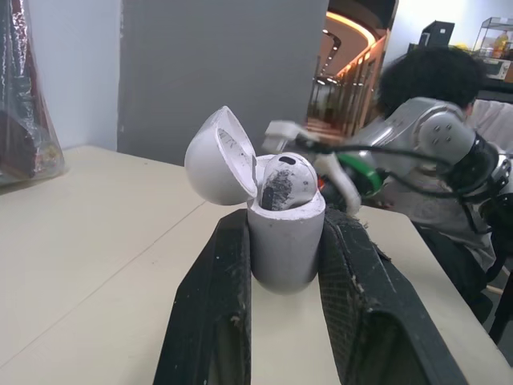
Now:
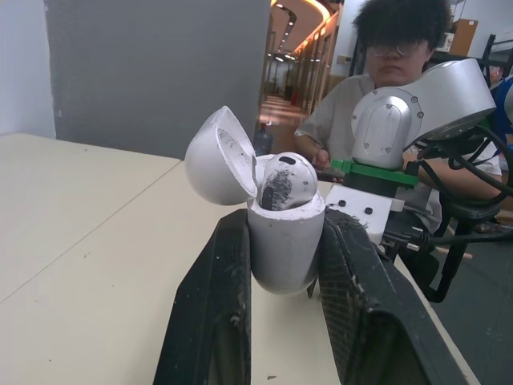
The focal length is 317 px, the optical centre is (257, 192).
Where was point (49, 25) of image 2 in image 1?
[122, 51]
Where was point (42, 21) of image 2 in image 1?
[117, 47]
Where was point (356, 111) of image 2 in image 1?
moved
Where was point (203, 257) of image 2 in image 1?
on the gripper
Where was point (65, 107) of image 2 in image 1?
[127, 123]
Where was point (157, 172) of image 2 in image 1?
hidden
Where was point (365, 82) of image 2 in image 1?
hidden
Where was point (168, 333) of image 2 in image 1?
on the gripper
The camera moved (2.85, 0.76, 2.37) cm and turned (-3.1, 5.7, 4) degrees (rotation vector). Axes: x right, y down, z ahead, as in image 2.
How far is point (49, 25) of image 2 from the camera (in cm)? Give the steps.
Match in image 1: (122, 51)
Lens distortion: small
Without the rotation = (122, 51) rotated by (3.1, -5.7, -4) degrees = (68, 34)
Parallax in x = 68 - 49 = 19 px
Pixels from centre = 68 - 257 = -189 px
Depth = (focal length * move right - pixels from centre * move ahead) / parallax = (317 * 2.85 - (-189) * 2.37) / 19 = (903.45 - (-447.93)) / 19 = 1351.38 / 19 = 71.1 cm
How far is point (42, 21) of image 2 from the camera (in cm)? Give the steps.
Match in image 1: (117, 47)
Lens distortion: small
Without the rotation = (117, 47) rotated by (3.1, -5.7, -4) degrees = (62, 29)
Parallax in x = 62 - 42 = 20 px
Pixels from centre = 62 - 257 = -195 px
Depth = (focal length * move right - pixels from centre * move ahead) / parallax = (317 * 2.85 - (-195) * 2.37) / 20 = (903.45 - (-462.15)) / 20 = 1365.6 / 20 = 68.3 cm
